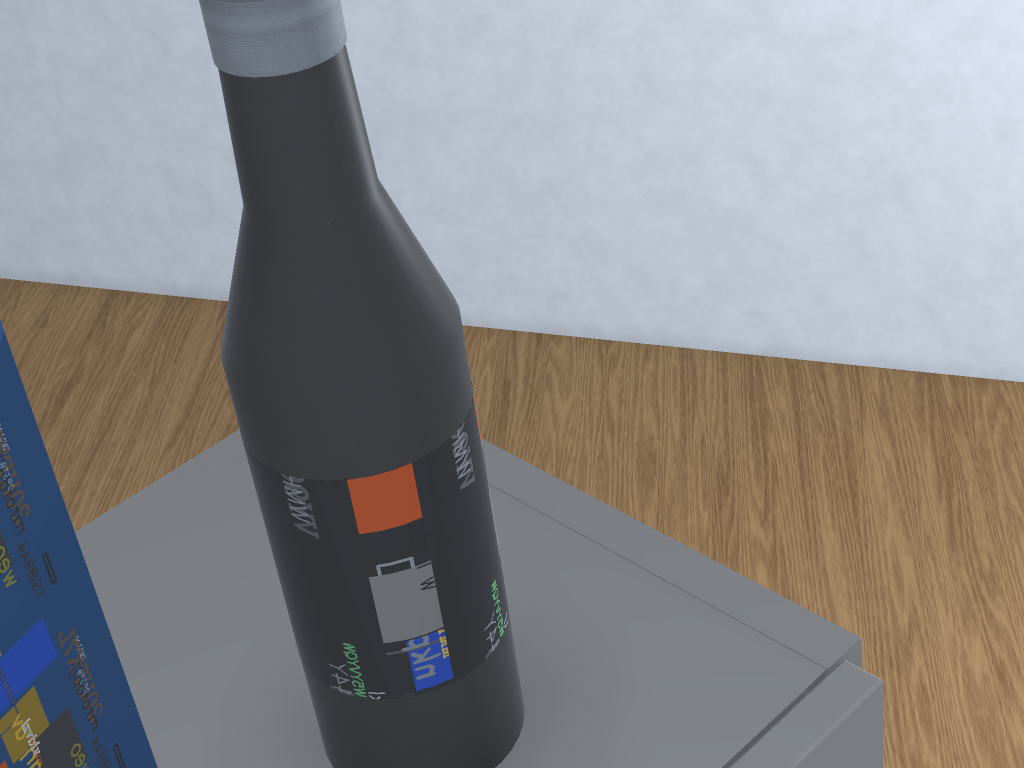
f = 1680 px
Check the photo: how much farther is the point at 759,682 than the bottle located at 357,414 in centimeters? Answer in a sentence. Relative to the camera, the point at 759,682 is deeper than the bottle located at 357,414 by 9.7 centimetres.
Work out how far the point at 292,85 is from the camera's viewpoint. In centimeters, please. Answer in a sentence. The point at 292,85 appears at a camera distance of 36.3 centimetres.
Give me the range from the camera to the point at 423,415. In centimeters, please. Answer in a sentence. The depth of the point at 423,415 is 40.3 centimetres.
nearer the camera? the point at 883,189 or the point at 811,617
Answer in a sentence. Comparing the point at 883,189 with the point at 811,617, the nearer to the camera is the point at 811,617.
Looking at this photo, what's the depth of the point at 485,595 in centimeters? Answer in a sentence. The point at 485,595 sits 44.8 centimetres from the camera.
